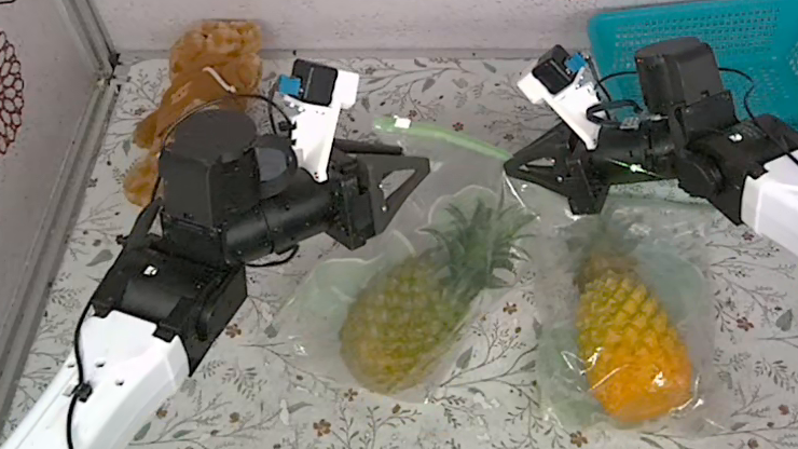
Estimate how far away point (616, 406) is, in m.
0.82
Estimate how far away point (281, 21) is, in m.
1.23
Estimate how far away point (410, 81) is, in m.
1.21
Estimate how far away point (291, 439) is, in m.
0.87
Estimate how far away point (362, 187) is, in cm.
64.2
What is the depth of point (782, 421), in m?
0.88
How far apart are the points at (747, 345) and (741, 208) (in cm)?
39.9
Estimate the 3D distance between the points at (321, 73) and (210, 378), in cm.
46.7
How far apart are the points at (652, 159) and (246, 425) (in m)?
0.53
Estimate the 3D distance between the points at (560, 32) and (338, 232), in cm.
70.7
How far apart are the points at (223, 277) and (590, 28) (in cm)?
71.9
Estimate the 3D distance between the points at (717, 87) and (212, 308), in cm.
43.1
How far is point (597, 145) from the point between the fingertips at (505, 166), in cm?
11.0
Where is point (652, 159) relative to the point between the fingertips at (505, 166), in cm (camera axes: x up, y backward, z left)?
1.1, 8.7, -12.5
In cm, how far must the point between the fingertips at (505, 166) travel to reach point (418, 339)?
19.9
